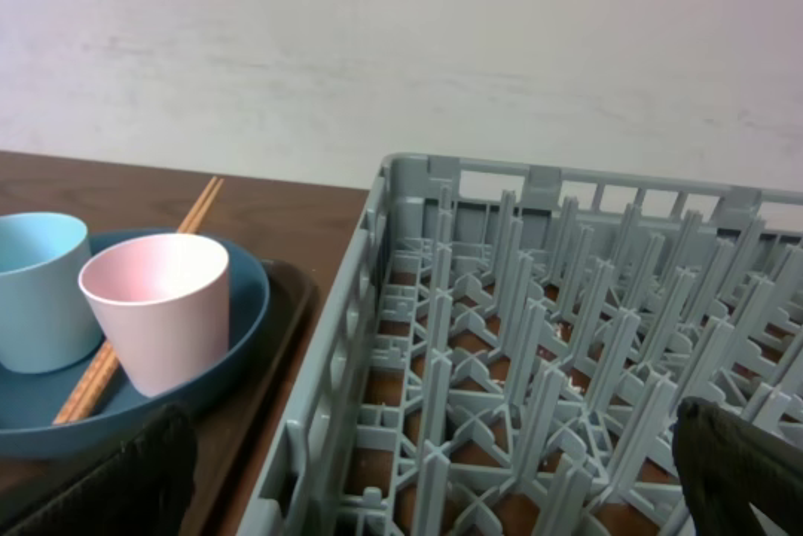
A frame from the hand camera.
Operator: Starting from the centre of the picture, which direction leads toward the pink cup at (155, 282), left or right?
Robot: Left.
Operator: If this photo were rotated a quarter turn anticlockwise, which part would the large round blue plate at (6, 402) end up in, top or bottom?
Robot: Bottom.
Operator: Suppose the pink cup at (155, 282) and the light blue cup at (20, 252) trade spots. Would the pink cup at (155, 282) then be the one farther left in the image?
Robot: Yes.
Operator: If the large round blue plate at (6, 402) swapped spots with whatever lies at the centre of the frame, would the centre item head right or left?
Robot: Left.
